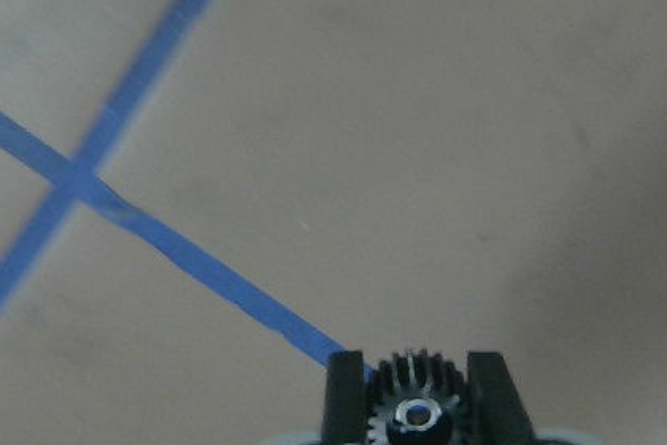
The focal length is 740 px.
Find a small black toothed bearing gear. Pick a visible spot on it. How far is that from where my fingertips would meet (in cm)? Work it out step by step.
Where the fingertips would meet: at (414, 398), depth ≈ 16.0 cm
Small black toothed bearing gear: at (415, 386), depth ≈ 13.9 cm
Ahead = object depth − fingertip depth = 13.9 − 16.0 = -2.1 cm
Right of the fingertips ≈ -0.1 cm
Down from the fingertips ≈ -1.0 cm
Straight-line distance = √(ahead² + right² + down²) = √((-2.1)² + (-0.1)² + (-1.0)²) = 2.3 cm
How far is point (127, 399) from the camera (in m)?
0.264
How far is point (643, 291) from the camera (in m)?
0.265
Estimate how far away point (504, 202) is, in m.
0.257
